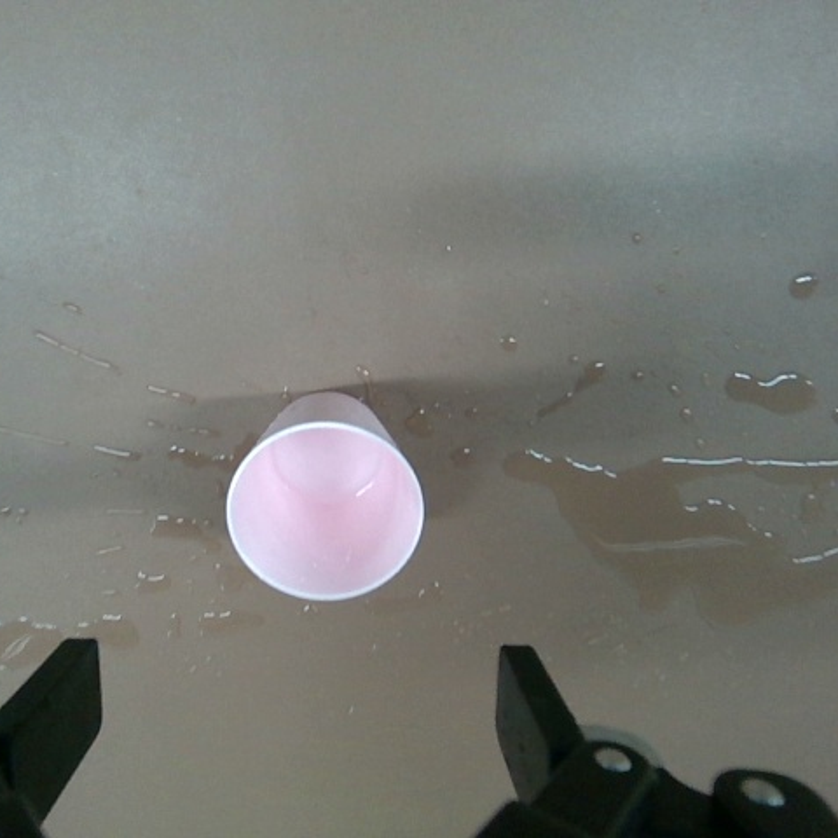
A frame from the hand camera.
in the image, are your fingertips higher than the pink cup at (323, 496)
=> No.
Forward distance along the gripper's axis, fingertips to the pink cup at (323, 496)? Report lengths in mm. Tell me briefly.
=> Approx. 185 millimetres.
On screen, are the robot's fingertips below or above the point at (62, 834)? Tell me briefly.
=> The robot's fingertips appear above the point at (62, 834) in the picture.
